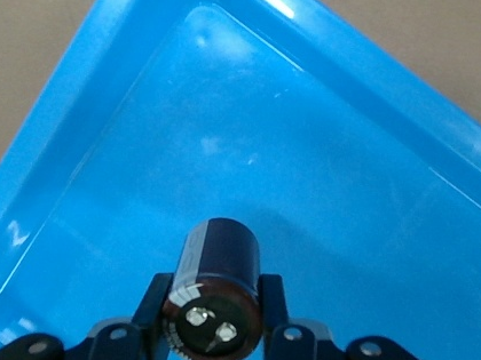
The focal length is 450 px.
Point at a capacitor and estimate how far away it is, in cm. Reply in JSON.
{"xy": [213, 326], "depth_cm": 13.5}
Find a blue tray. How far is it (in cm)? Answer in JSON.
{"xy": [209, 93], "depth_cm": 20.5}
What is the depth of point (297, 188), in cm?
20.9
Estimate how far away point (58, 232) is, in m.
0.227
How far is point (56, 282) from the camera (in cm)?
23.4
